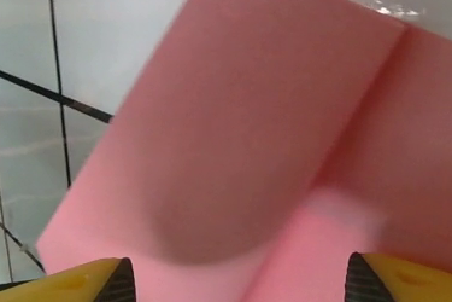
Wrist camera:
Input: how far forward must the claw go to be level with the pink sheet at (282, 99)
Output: 0.6 inches
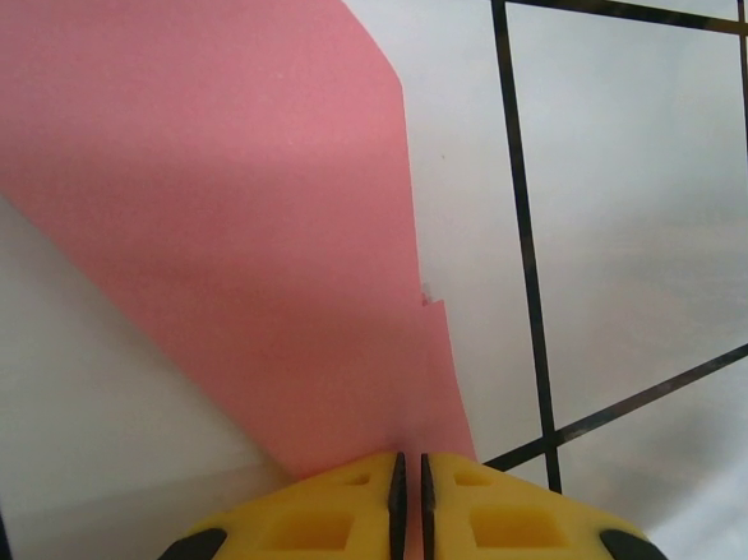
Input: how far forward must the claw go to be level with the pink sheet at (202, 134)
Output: 0.4 inches
